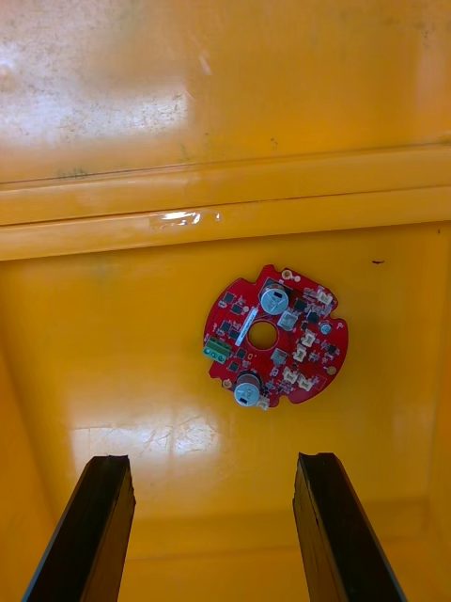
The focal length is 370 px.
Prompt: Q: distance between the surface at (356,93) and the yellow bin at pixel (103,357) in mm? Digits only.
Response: 226

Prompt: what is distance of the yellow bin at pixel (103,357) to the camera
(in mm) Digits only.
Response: 253

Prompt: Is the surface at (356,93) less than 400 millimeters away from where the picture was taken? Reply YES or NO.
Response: YES

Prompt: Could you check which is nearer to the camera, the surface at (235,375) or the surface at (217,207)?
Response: surface at (217,207)

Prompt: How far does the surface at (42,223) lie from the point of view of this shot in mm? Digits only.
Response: 162

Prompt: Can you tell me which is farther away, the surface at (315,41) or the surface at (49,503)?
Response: surface at (49,503)

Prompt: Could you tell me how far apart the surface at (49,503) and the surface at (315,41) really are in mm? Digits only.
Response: 369

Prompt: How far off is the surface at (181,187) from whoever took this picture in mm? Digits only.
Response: 158

